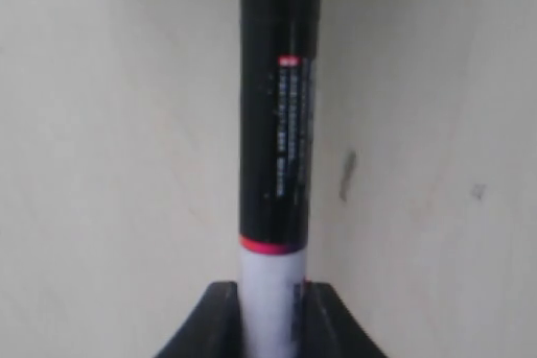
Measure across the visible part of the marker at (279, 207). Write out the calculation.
Real size ≈ 1.3 cm
Edges: (240, 207), (309, 207)
Apparent size = 309 − 240 = 69 px
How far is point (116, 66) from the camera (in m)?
0.14
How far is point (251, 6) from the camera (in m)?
0.08
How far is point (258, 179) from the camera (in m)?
0.09
